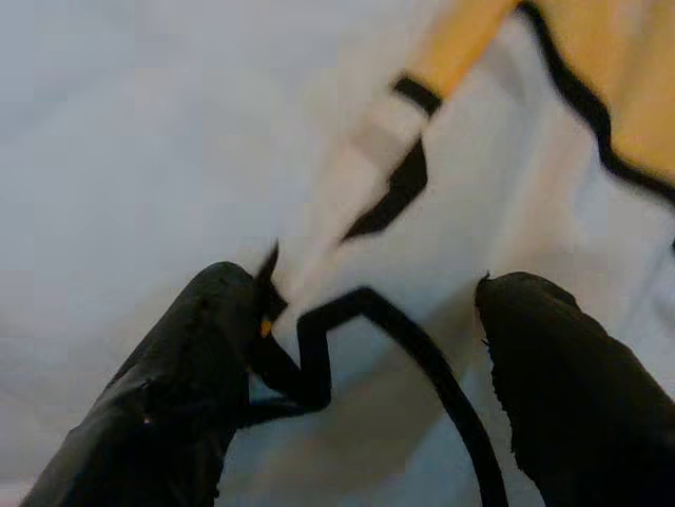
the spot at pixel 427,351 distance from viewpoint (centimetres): 10.2
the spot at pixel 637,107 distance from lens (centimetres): 10.5
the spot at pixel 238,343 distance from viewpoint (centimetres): 8.0
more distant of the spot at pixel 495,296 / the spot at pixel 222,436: spot at pixel 495,296
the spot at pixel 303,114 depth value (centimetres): 10.6
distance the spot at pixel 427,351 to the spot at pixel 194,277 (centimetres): 5.7
